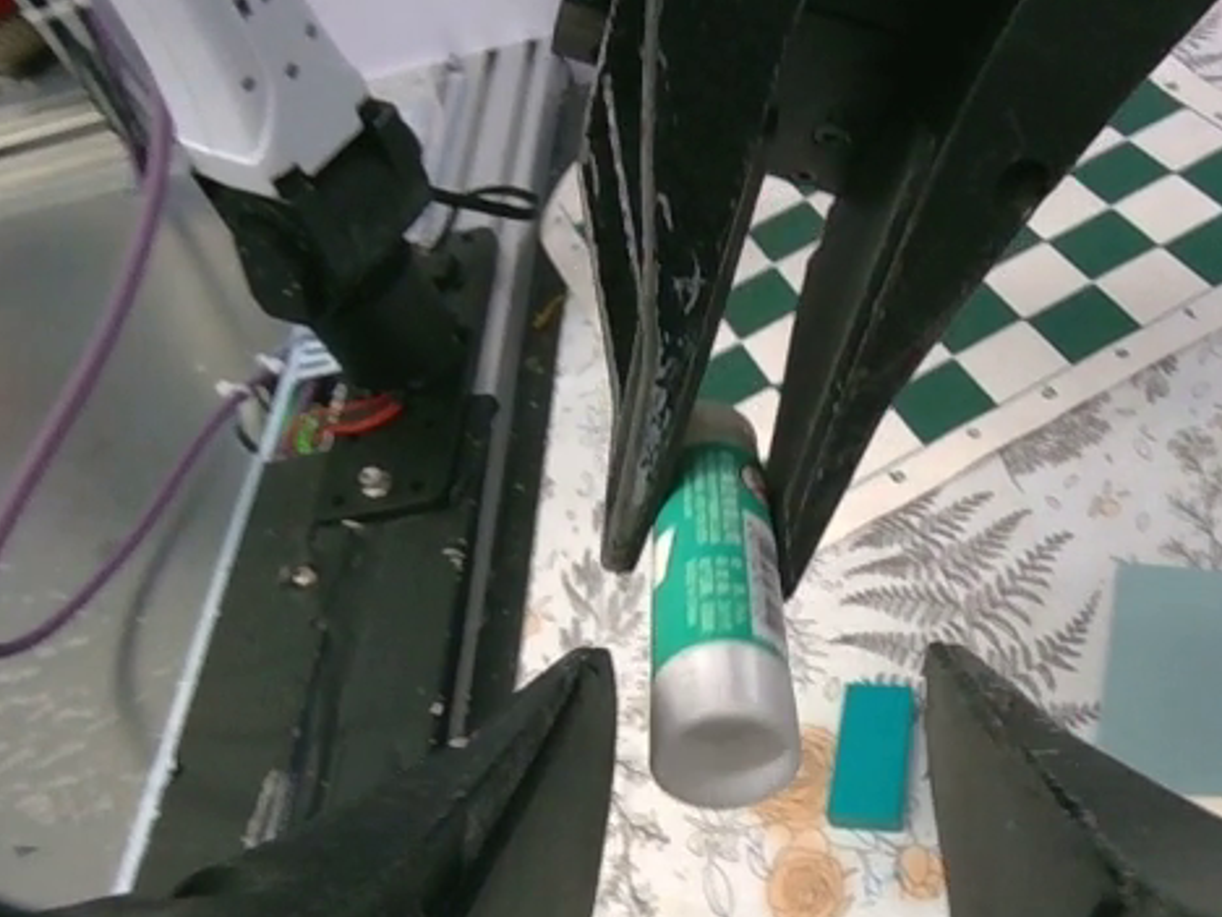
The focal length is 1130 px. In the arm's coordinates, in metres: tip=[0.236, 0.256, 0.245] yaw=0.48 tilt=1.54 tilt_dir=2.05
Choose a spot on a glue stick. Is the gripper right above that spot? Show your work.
Glue stick: at (719, 714)
Spot straight below the gripper: (767, 671)
Gap right in the image ≈ -0.005 m
Gap up in the image ≈ -0.009 m
Image right, in the arm's axes = (cos(yaw), sin(yaw)) = (cos(0.48), sin(0.48)) = (0.887, 0.462)
Image up, in the arm's axes = (-sin(yaw), cos(yaw)) = (-0.462, 0.887)
Move = gap right × image right + gap up × image up = -0.005 × (0.887, 0.462) + (-0.009) × (-0.462, 0.887) = (0.000, -0.010) m
New position = tip + move = (0.236, 0.256) + (0.000, -0.010) = (0.236, 0.246) m
Distance to move = √(0.000² + (-0.010)²) = 0.010 m
Lined up (within 0.02 m)? 0.010 < 0.02, so yes
